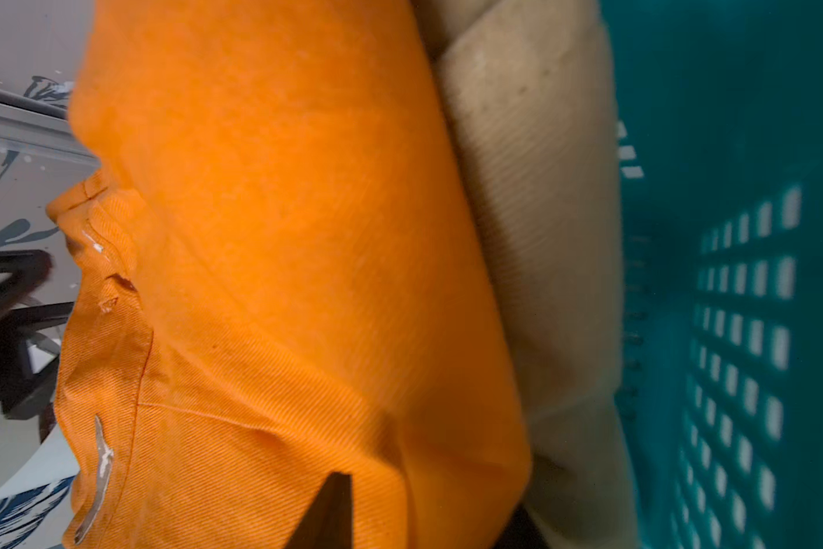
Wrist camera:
1. How far is the orange cloth at (220,57) displaced sideways from the gripper fingers?
3.5 centimeters left
2. Tell me the up/down offset of the orange cloth at (220,57) relative to the end effector's line of sight in the wrist image.
8.8 centimeters up
